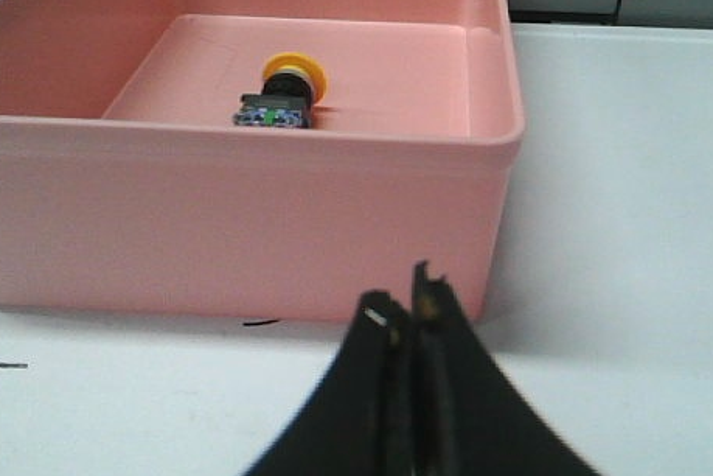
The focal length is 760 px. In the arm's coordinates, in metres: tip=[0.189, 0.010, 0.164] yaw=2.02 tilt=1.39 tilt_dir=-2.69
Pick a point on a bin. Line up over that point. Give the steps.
Bin: pixel (215, 218)
Spot straight below the gripper: below the picture
Offset right in the picture ≈ -0.073 m
Offset up in the picture ≈ 0.148 m
Picture right, in the arm's axes = (cos(yaw), sin(yaw)) = (cos(2.02), sin(2.02)) = (-0.434, 0.901)
Picture up, in the arm's axes = (-sin(yaw), cos(yaw)) = (-0.901, -0.434)
Move = offset right × picture right + offset up × picture up = -0.073 × (-0.434, 0.901) + 0.148 × (-0.901, -0.434) = (-0.102, -0.130) m
Target = tip + move = (0.189, 0.010) + (-0.102, -0.130) = (0.087, -0.120) m
Distance to move = √((-0.102)² + (-0.130)²) = 0.165 m
Lined up already (within 0.02 m)? 0.165 ≥ 0.02, so no
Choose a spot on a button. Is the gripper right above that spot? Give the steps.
Button: pixel (285, 92)
Spot straight below the gripper: below the picture
Offset right in the picture ≈ -0.067 m
Offset up in the picture ≈ 0.296 m
Picture right, in the arm's axes = (cos(yaw), sin(yaw)) = (cos(2.02), sin(2.02)) = (-0.434, 0.901)
Picture up, in the arm's axes = (-sin(yaw), cos(yaw)) = (-0.901, -0.434)
Move = offset right × picture right + offset up × picture up = -0.067 × (-0.434, 0.901) + 0.296 × (-0.901, -0.434) = (-0.238, -0.189) m
Target = tip + move = (0.189, 0.010) + (-0.238, -0.189) = (-0.049, -0.179) m
Distance to move = √((-0.238)² + (-0.189)²) = 0.304 m
Lined up (within 0.02 m)? 0.304 ≥ 0.02, so no
